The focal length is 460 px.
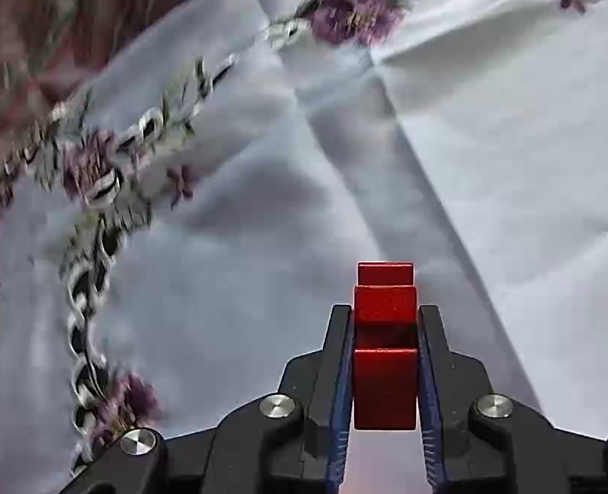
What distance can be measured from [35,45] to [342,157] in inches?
24.21

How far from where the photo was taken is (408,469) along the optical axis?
0.155m

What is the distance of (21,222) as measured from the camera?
344 mm

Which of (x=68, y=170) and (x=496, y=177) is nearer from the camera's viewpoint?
(x=496, y=177)

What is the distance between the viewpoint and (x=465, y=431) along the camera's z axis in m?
0.073

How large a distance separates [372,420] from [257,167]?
0.542ft

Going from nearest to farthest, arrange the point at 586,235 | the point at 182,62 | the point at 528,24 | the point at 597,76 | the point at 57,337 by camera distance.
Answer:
the point at 586,235
the point at 597,76
the point at 528,24
the point at 57,337
the point at 182,62

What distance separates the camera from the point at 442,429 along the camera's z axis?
0.242 feet

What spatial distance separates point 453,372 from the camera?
0.088 meters

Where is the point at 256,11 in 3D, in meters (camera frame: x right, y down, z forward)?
(-0.042, -0.178, 0.315)

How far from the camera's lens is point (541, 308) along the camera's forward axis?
156 millimetres

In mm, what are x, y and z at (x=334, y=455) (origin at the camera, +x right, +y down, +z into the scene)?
(4, 37, 74)

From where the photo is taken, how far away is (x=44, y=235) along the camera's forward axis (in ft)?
1.029

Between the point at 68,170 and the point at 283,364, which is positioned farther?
the point at 68,170

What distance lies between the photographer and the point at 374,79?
0.227 metres

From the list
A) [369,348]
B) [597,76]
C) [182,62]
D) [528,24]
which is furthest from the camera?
[182,62]

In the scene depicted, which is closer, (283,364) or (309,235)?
(283,364)

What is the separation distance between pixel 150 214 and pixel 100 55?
388 mm

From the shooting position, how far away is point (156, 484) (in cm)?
6.6

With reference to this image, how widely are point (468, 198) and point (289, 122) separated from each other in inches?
4.31

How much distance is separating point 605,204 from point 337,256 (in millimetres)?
121

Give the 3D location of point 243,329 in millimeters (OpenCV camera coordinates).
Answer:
(-29, 39, 212)

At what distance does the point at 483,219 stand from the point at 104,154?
277 millimetres
